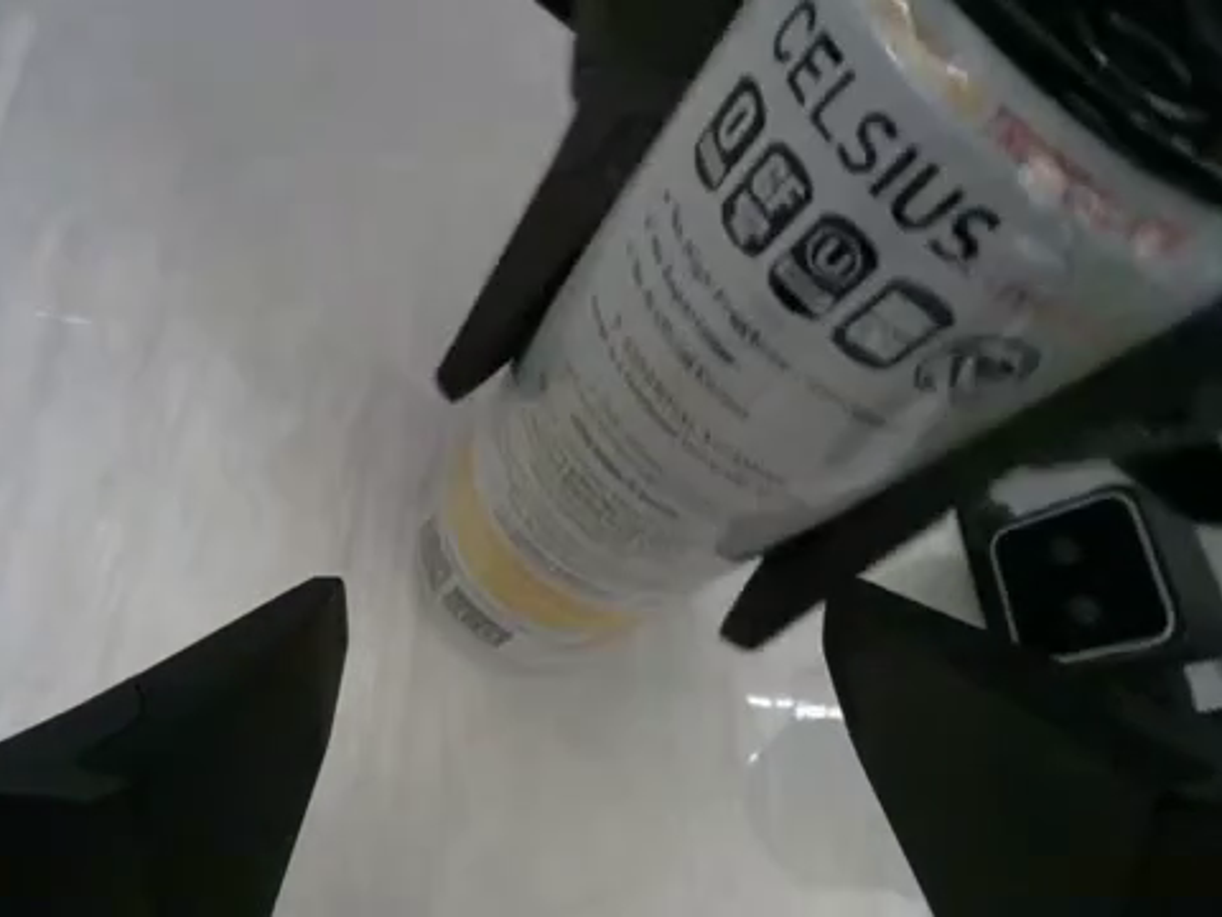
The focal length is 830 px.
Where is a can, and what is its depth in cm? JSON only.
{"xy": [887, 250], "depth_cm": 8.1}
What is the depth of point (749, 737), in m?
0.21
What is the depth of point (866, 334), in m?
0.09
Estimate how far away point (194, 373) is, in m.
0.20
